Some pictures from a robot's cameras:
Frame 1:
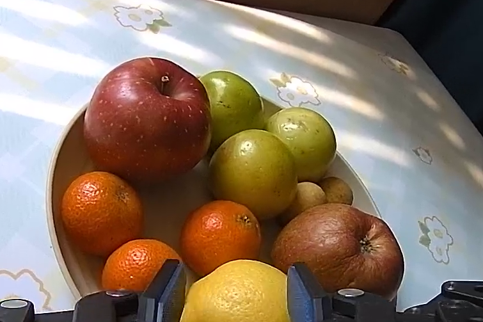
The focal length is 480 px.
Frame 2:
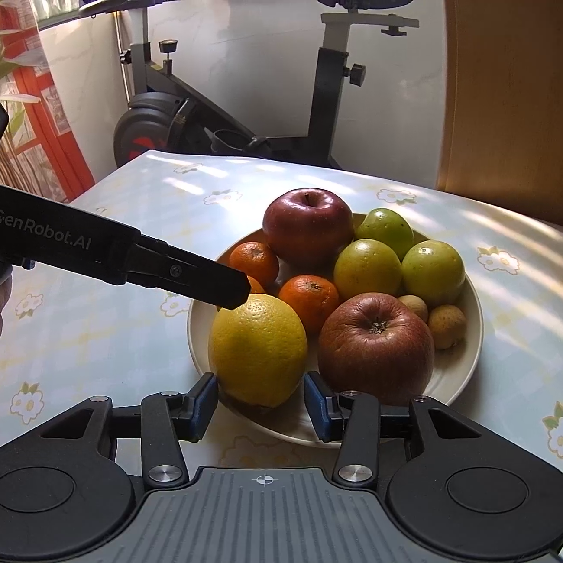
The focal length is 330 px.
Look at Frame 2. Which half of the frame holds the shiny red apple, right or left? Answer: right
